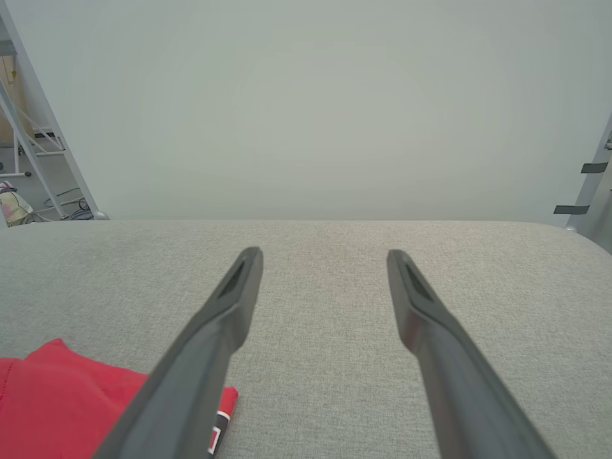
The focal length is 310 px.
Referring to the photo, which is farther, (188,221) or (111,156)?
(111,156)

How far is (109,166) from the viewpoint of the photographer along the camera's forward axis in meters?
0.794

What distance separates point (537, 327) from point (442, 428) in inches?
12.25

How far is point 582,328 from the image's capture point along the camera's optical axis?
293 mm

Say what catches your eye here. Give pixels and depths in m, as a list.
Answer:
- garment [46, 401]: 0.238 m

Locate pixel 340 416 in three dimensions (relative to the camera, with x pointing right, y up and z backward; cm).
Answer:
(2.7, -14.5, -24.2)

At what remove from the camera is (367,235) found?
1.526ft

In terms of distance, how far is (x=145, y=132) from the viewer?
0.719 meters

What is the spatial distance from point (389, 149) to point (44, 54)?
76.5 centimetres

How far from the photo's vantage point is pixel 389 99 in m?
0.582

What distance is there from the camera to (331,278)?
1.230 ft

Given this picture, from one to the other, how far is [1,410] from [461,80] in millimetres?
721

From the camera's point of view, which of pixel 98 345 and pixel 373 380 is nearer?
pixel 373 380

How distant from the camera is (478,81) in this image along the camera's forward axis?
537 millimetres

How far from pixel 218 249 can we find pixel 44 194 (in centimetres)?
189.3

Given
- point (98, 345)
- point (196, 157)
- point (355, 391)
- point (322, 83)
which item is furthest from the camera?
point (196, 157)

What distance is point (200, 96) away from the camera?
0.648m

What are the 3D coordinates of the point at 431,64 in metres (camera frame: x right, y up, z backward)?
(0.219, 0.288, -0.537)
